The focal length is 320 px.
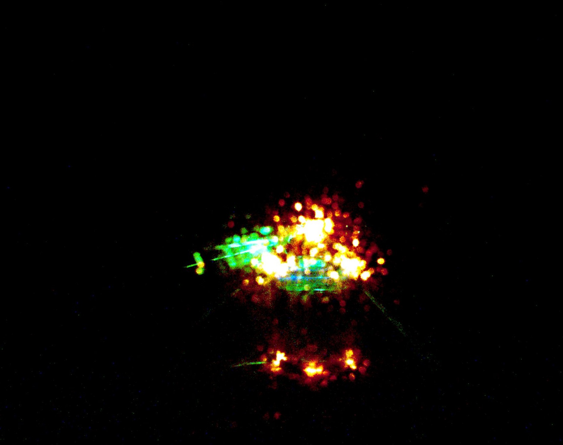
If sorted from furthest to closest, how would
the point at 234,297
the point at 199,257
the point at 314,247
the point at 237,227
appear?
the point at 237,227, the point at 199,257, the point at 234,297, the point at 314,247

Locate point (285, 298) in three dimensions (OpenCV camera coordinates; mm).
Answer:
(88, 1544, 6634)

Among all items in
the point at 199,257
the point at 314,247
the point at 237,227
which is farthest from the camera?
the point at 237,227

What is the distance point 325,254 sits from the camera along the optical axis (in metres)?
6.45

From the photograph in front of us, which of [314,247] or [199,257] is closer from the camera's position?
[314,247]

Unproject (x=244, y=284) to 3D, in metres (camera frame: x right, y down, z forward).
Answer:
(-1.14, 1.89, 10.12)

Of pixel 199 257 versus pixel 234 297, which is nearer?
pixel 234 297

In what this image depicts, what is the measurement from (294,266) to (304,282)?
394 mm

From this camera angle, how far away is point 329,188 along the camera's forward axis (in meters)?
6.32

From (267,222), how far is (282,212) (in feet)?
1.15

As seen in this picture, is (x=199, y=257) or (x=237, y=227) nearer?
(x=199, y=257)

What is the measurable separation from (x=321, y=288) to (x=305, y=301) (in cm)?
41

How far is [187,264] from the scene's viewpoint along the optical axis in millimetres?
15745

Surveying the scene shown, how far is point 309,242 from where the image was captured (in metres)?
6.51

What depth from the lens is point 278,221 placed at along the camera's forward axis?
265 inches

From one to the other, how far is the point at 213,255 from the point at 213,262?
0.72 m

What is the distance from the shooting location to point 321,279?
6.37 meters

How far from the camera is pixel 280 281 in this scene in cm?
646

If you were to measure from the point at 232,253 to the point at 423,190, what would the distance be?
620 inches

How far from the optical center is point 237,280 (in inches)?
426

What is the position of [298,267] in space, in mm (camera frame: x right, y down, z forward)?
(346, 888, 6488)

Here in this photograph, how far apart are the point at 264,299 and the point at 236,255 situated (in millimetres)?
18690

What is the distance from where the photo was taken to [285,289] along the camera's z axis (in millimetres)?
6494
